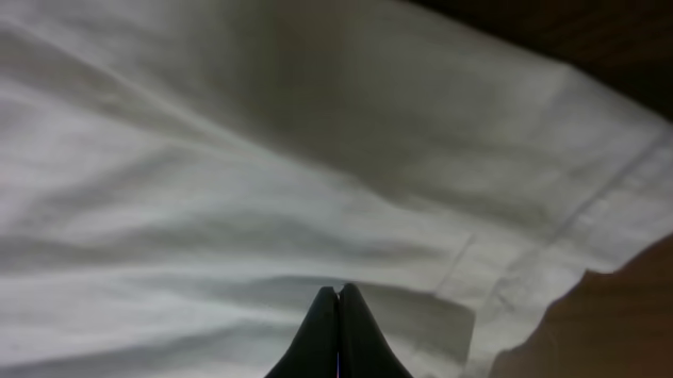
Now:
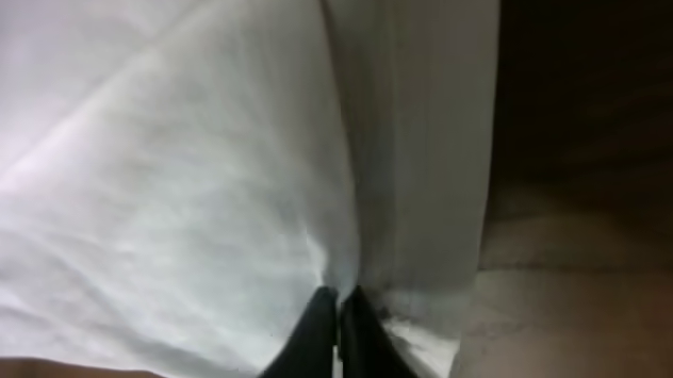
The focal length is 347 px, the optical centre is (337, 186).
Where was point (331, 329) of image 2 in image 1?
on the gripper
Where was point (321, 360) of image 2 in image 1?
on the gripper
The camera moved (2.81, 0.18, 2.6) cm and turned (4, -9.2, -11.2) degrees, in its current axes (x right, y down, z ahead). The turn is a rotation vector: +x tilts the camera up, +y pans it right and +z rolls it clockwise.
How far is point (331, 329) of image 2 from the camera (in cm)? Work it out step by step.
In image 1: it moves with the camera, so can't triangulate
Estimated depth ~ 7.3 cm
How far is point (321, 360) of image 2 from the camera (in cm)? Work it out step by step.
In image 1: it moves with the camera, so can't triangulate
Estimated depth ~ 5.9 cm
